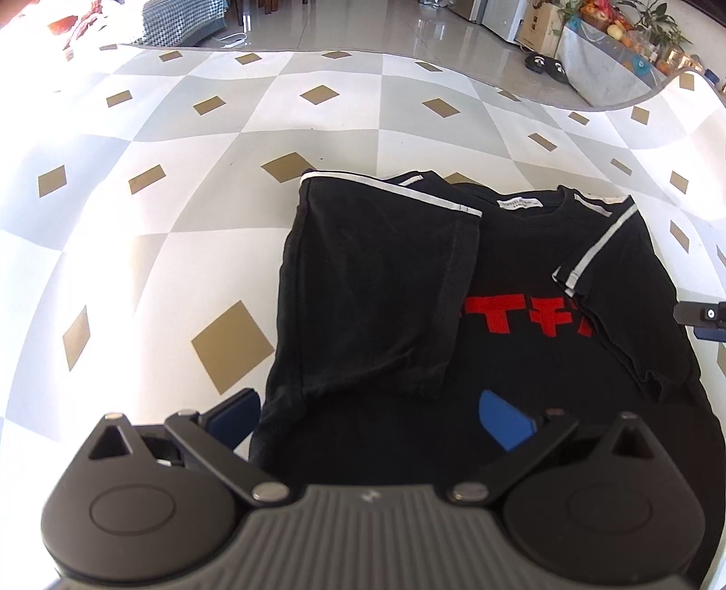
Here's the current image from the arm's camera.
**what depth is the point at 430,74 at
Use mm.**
It's about 476 millimeters away.

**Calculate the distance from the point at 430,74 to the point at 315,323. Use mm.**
Estimated: 527 millimeters.

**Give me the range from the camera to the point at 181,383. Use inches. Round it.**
Close to 7 inches.

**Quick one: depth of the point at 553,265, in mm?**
Estimated at 239 millimeters.

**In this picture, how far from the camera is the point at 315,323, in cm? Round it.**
Estimated at 20 centimeters.

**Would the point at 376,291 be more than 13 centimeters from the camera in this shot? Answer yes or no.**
Yes.

